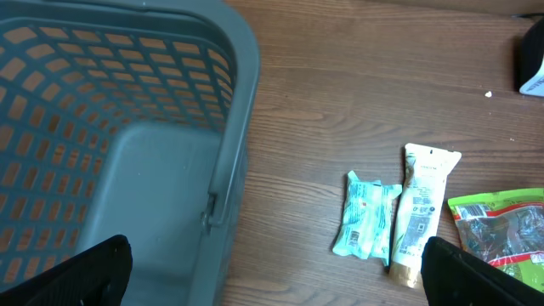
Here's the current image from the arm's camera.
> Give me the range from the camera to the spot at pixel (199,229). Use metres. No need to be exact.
0.42 m
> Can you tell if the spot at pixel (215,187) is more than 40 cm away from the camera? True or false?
False
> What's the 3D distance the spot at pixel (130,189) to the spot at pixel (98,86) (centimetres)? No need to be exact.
17 cm
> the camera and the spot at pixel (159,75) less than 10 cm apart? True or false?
False
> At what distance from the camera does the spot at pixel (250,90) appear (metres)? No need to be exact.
0.20 m
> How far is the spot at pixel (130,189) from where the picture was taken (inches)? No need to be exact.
17 in
